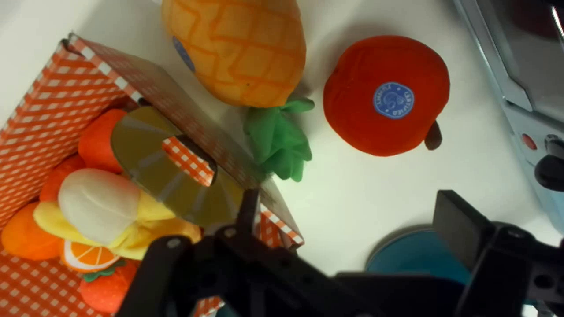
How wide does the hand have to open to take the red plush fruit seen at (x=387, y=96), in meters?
about 0.070 m
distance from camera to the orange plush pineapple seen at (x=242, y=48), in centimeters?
about 18.1 cm
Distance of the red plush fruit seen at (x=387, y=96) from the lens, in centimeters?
about 19.2 cm
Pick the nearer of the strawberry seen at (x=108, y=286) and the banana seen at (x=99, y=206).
the banana
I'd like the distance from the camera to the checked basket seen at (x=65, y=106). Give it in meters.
about 0.210 m
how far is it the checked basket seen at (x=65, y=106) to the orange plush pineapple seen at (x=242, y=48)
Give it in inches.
about 4.9 in
